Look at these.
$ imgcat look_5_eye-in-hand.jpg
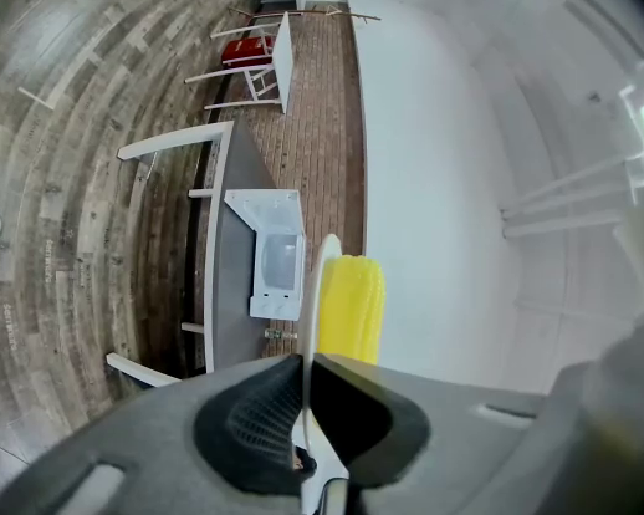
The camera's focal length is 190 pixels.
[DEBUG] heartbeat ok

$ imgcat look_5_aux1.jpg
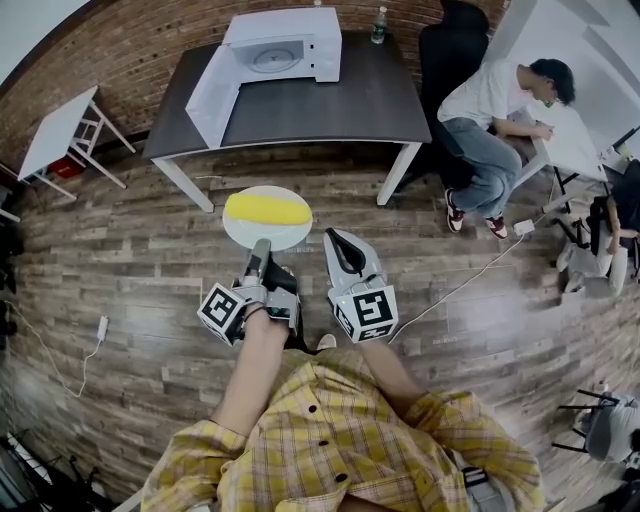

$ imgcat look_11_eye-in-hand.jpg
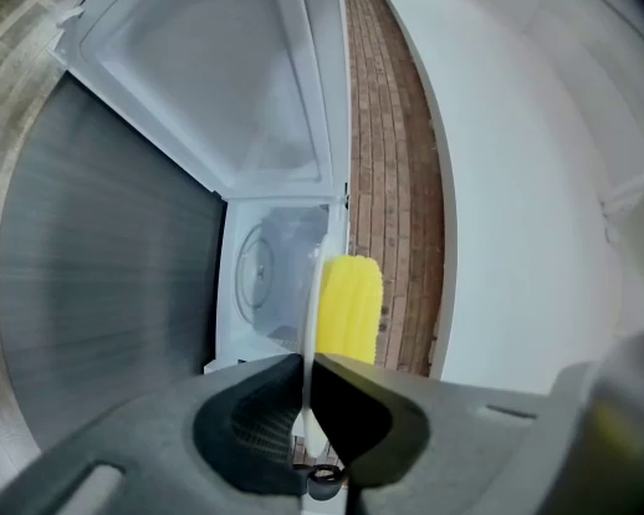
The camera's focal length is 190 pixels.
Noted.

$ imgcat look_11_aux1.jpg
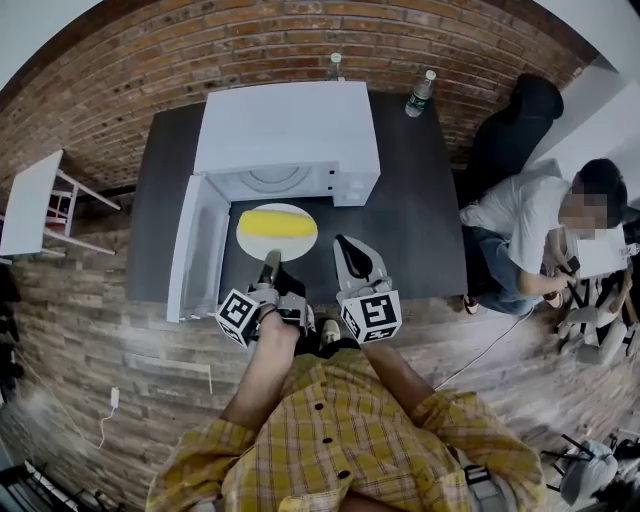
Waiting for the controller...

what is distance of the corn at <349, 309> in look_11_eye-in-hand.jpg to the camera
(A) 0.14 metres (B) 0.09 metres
A
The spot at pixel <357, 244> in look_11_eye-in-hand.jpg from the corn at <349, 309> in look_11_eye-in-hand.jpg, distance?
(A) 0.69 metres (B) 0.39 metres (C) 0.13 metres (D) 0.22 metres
A
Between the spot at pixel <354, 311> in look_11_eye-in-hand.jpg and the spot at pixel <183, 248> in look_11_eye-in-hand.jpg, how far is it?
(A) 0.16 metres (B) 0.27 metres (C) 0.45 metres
B
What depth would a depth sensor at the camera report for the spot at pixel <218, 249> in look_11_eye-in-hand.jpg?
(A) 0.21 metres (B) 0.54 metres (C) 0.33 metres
C
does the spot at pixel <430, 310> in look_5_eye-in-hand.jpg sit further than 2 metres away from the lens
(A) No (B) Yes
A
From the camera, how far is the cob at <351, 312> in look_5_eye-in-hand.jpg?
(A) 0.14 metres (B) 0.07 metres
A
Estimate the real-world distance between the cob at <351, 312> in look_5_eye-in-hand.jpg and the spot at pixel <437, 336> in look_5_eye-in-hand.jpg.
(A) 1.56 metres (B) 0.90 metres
A
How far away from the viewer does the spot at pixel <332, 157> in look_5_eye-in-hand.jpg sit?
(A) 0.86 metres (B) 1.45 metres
B
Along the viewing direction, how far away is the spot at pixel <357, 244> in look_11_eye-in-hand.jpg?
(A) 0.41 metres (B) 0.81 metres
B
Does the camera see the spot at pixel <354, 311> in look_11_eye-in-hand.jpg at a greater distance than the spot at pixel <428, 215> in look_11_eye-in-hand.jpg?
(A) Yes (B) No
B
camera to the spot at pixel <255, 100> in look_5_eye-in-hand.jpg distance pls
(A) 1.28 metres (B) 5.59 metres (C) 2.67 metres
A
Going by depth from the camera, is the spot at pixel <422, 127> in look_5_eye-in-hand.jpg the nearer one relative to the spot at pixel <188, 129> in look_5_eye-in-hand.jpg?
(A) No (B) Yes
A
